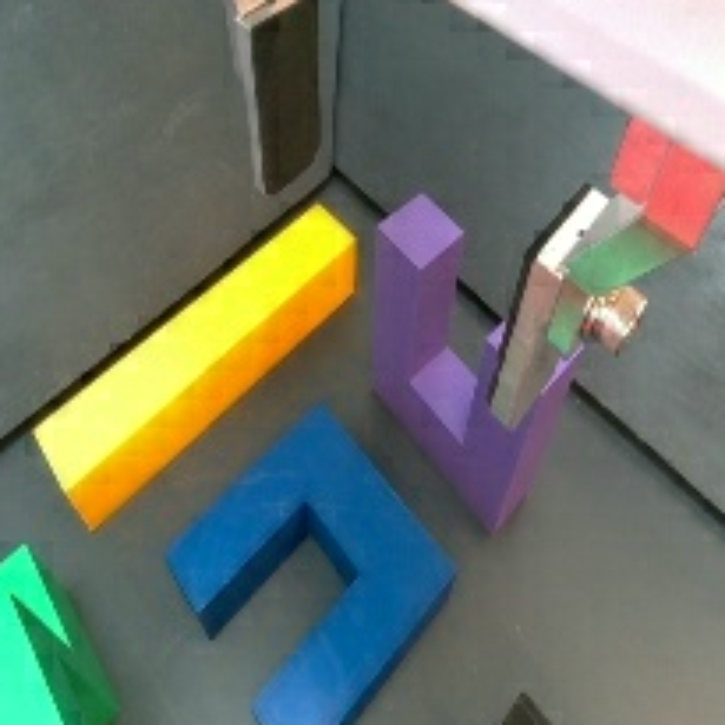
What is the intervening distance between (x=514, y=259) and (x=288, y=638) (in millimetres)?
224

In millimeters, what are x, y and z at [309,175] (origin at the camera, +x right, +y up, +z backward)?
(-40, 107, -422)

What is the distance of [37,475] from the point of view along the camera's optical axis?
314 millimetres

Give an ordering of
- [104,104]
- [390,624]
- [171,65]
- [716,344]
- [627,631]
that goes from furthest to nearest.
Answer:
[171,65]
[104,104]
[716,344]
[627,631]
[390,624]

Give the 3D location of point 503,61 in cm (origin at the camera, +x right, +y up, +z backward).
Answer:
(9.2, 14.8, -36.5)

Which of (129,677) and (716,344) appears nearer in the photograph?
(129,677)

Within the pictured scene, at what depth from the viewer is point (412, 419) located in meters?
0.324

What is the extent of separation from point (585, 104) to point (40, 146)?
32.5 cm

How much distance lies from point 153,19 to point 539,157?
0.841ft

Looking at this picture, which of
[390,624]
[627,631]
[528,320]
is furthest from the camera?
[627,631]

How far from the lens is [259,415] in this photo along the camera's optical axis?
337mm

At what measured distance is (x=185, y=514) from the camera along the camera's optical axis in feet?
1.003

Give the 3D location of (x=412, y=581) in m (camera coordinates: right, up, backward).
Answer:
(0.023, -0.077, -0.259)

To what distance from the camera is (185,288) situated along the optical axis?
37.4 cm

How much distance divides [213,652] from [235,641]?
0.011 m

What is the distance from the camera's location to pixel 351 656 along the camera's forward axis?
243mm

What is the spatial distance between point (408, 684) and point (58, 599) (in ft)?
0.554

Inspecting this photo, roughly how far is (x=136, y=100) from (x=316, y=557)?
243 mm

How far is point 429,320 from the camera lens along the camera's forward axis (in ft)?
0.947

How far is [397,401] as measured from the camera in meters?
0.328

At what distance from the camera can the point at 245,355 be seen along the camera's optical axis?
329mm

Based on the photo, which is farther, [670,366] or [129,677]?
[670,366]
